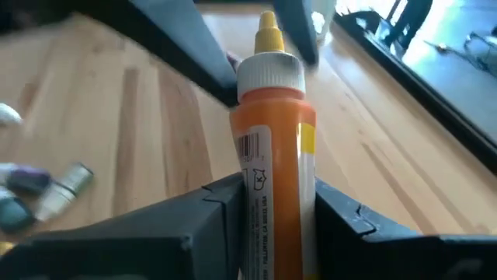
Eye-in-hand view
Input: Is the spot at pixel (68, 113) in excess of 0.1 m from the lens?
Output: Yes
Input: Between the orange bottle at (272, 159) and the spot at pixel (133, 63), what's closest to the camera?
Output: The orange bottle at (272, 159)
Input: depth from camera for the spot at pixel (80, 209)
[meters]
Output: 0.205 m
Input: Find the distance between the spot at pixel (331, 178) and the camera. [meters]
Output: 0.260 m
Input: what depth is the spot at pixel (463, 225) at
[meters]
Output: 0.243 m
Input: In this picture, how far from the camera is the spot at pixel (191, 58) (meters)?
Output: 0.093 m
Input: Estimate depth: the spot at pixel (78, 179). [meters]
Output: 0.206 m
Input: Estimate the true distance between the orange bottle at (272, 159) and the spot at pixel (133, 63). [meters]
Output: 0.331 m
